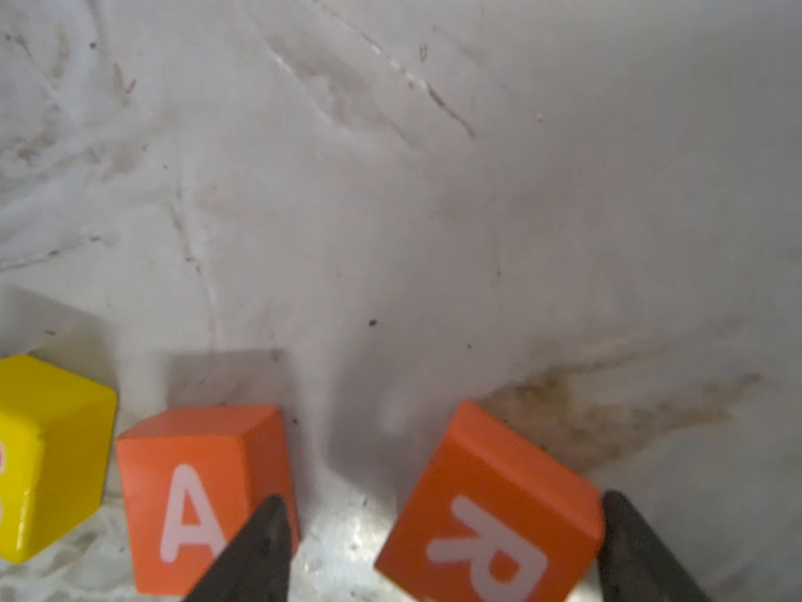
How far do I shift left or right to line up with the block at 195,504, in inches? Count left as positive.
1.9
